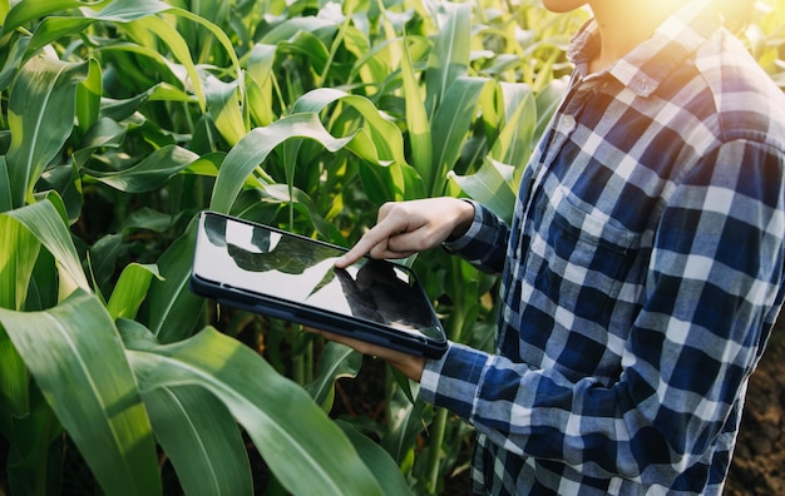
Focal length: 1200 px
Planning a pinch grasp on the broad leaf at pixel <39, 119>: how wide is it? (Unit: metres) Just the number. -> 0.08
Which has the larger depth value, the tablet computer or the green leaf at pixel <418, 123>? -> green leaf
Please work out how wide the shirt cuff at pixel <454, 380> is. (Unit: metres) Just the number. -> 0.07
How far is the shirt sleeve at pixel <483, 241> from the shirt cuff at pixel <454, 380>? (Unit: metres) Just the number. -> 0.27
How far is the shirt sleeve at pixel <483, 241> from me, looking through this camera? (Unit: metres) Just the number. -> 1.45
